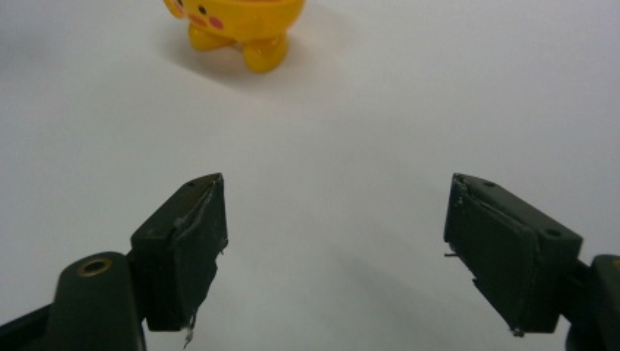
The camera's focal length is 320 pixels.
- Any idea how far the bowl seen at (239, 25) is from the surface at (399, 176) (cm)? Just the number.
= 13.7
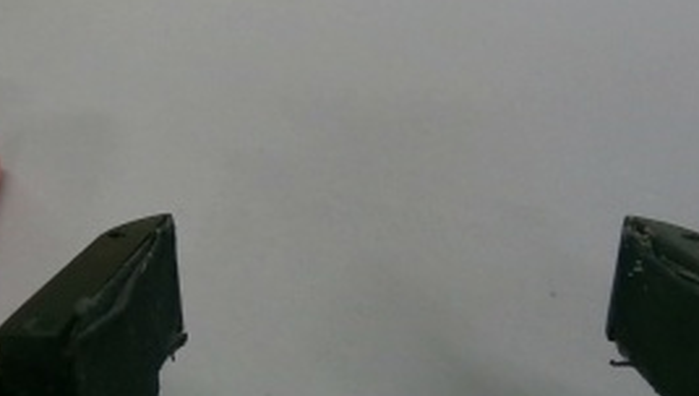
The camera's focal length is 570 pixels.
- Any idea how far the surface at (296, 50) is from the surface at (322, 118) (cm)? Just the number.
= 3.2
